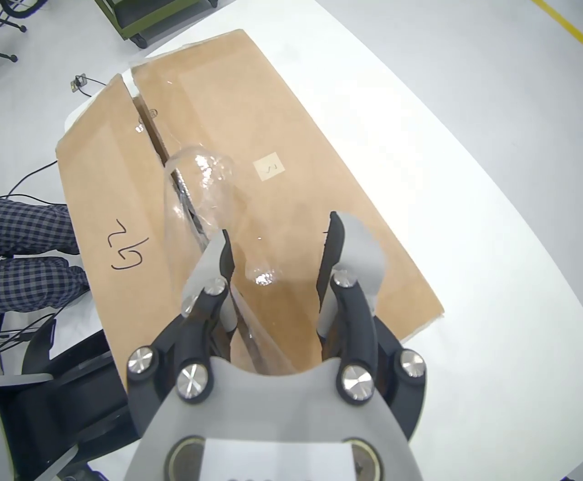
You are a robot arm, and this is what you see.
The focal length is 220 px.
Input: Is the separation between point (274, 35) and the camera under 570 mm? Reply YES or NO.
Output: YES
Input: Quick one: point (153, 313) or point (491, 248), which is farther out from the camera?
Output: point (491, 248)
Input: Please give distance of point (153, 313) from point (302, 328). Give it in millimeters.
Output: 117 mm
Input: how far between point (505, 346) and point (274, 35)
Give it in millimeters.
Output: 638 mm
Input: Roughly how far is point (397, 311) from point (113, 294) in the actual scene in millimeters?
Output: 223 mm
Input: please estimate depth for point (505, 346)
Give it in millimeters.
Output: 253 mm
